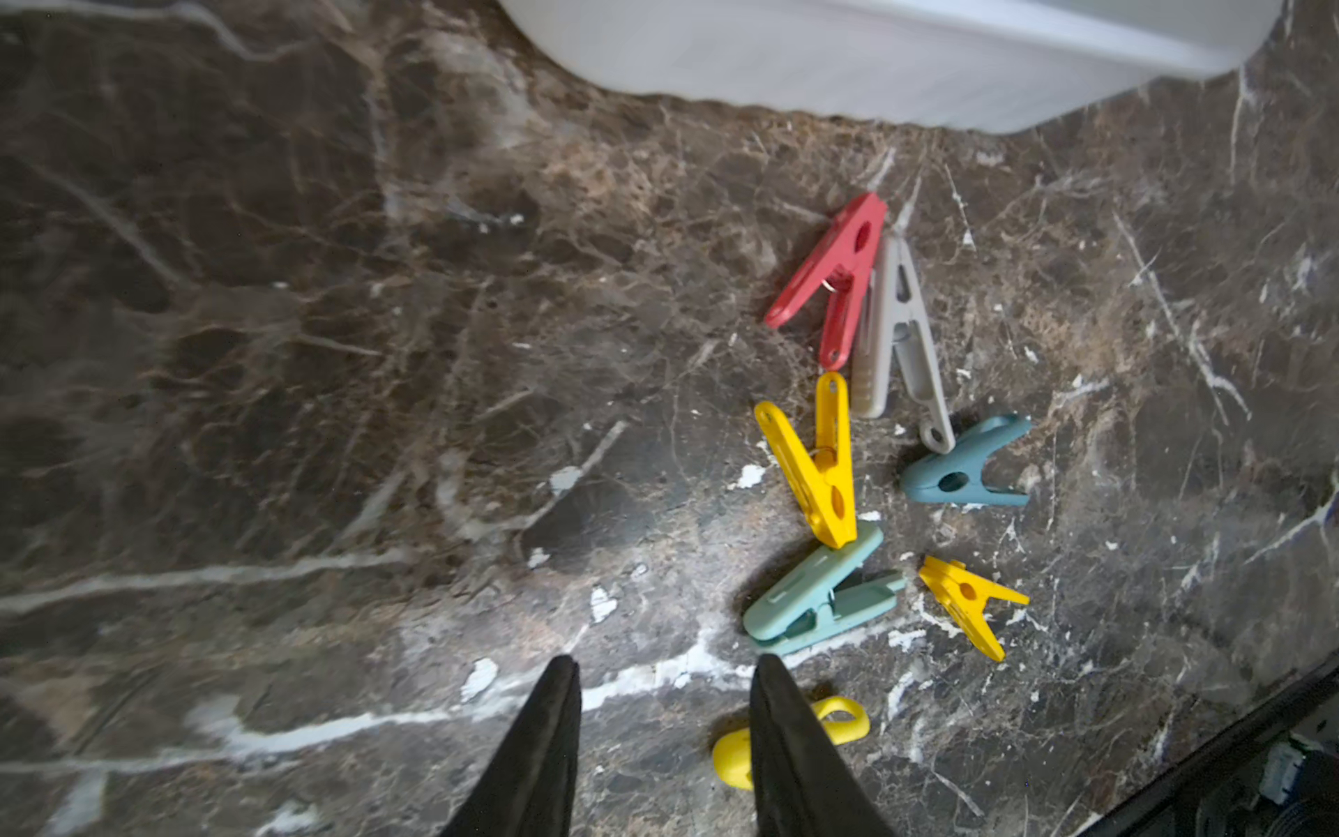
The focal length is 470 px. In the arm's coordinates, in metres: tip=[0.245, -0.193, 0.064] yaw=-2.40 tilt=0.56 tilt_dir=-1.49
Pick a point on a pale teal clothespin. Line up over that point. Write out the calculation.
Pale teal clothespin: pixel (817, 594)
Going straight down, the gripper lands at: (600, 585)
Gap right in the picture ≈ 0.070 m
Gap up in the picture ≈ -0.006 m
Picture right, in the arm's axes = (cos(yaw), sin(yaw)) = (cos(-2.40), sin(-2.40)) = (-0.737, -0.675)
Picture up, in the arm's axes = (-sin(yaw), cos(yaw)) = (0.675, -0.737)
Move = gap right × picture right + gap up × picture up = 0.070 × (-0.737, -0.675) + (-0.006) × (0.675, -0.737) = (-0.056, -0.043) m
Goal = tip + move = (0.245, -0.193) + (-0.056, -0.043) = (0.189, -0.236) m
Distance to move = √((-0.056)² + (-0.043)²) = 0.071 m
Lined up already (within 0.02 m)? 0.071 ≥ 0.02, so no
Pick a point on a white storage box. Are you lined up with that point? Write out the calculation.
White storage box: pixel (870, 57)
Going straight down, the gripper lands at: (600, 585)
Gap right in the picture ≈ 0.055 m
Gap up in the picture ≈ 0.133 m
Picture right, in the arm's axes = (cos(yaw), sin(yaw)) = (cos(-2.40), sin(-2.40)) = (-0.737, -0.675)
Picture up, in the arm's axes = (-sin(yaw), cos(yaw)) = (0.675, -0.737)
Move = gap right × picture right + gap up × picture up = 0.055 × (-0.737, -0.675) + 0.133 × (0.675, -0.737) = (0.049, -0.135) m
Goal = tip + move = (0.245, -0.193) + (0.049, -0.135) = (0.294, -0.328) m
Distance to move = √(0.049² + (-0.135)²) = 0.144 m
Lined up (within 0.02 m)? 0.144 ≥ 0.02, so no
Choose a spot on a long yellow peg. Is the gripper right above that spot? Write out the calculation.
Long yellow peg: pixel (817, 465)
Going straight down, the gripper lands at: (600, 585)
Gap right in the picture ≈ 0.075 m
Gap up in the picture ≈ 0.033 m
Picture right, in the arm's axes = (cos(yaw), sin(yaw)) = (cos(-2.40), sin(-2.40)) = (-0.737, -0.675)
Picture up, in the arm's axes = (-sin(yaw), cos(yaw)) = (0.675, -0.737)
Move = gap right × picture right + gap up × picture up = 0.075 × (-0.737, -0.675) + 0.033 × (0.675, -0.737) = (-0.033, -0.075) m
Goal = tip + move = (0.245, -0.193) + (-0.033, -0.075) = (0.212, -0.268) m
Distance to move = √((-0.033)² + (-0.075)²) = 0.082 m
Lined up (within 0.02 m)? 0.082 ≥ 0.02, so no
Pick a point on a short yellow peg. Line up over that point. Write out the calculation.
Short yellow peg: pixel (967, 598)
Going straight down, the gripper lands at: (600, 585)
Gap right in the picture ≈ 0.150 m
Gap up in the picture ≈ -0.021 m
Picture right, in the arm's axes = (cos(yaw), sin(yaw)) = (cos(-2.40), sin(-2.40)) = (-0.737, -0.675)
Picture up, in the arm's axes = (-sin(yaw), cos(yaw)) = (0.675, -0.737)
Move = gap right × picture right + gap up × picture up = 0.150 × (-0.737, -0.675) + (-0.021) × (0.675, -0.737) = (-0.125, -0.086) m
Goal = tip + move = (0.245, -0.193) + (-0.125, -0.086) = (0.120, -0.279) m
Distance to move = √((-0.125)² + (-0.086)²) = 0.152 m
Lined up already (within 0.02 m)? 0.152 ≥ 0.02, so no
